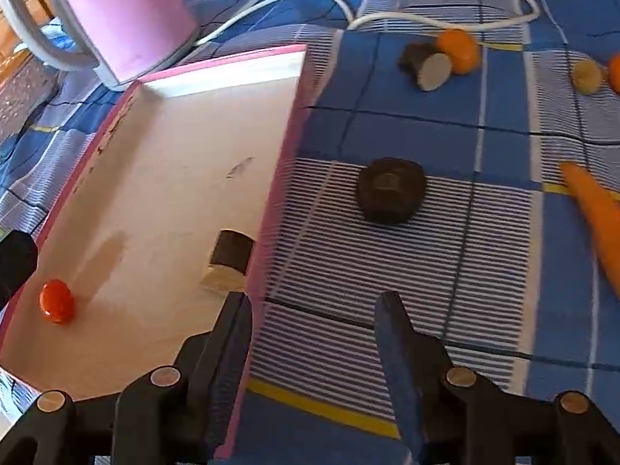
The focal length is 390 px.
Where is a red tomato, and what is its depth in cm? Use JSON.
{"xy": [56, 301], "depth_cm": 21.5}
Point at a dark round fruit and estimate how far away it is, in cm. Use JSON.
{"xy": [391, 190], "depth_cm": 21.1}
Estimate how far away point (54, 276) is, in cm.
24.6
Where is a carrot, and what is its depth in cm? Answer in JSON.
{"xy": [613, 234], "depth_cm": 16.1}
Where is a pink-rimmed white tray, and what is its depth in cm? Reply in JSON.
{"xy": [286, 147], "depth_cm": 24.3}
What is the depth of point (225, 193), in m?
0.262
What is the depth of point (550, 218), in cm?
19.7
